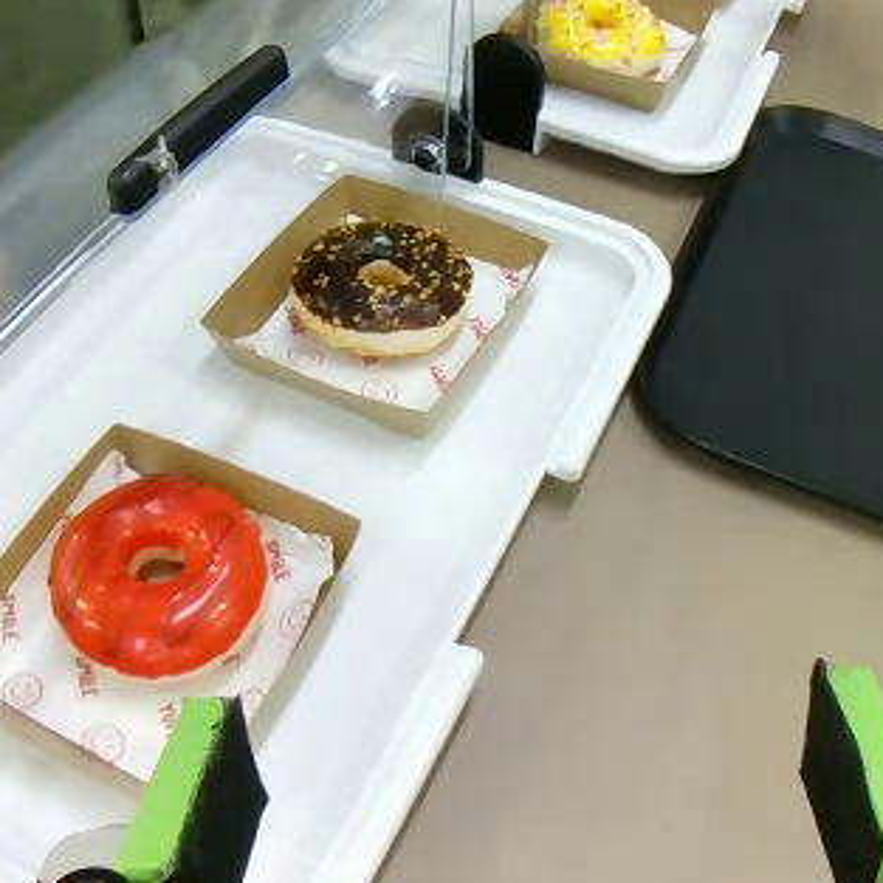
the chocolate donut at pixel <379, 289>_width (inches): 3.6
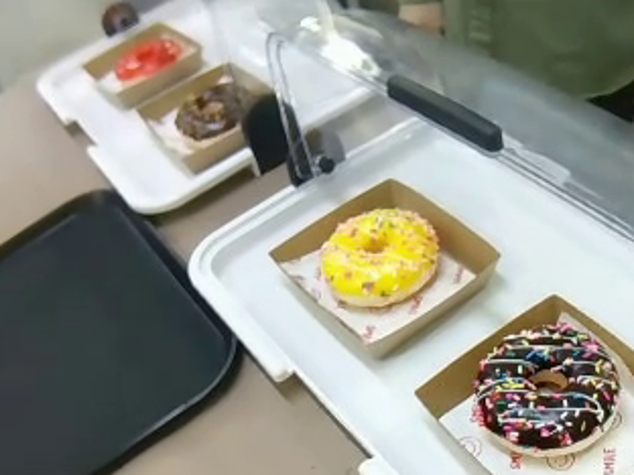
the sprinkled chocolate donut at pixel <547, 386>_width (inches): 3.6
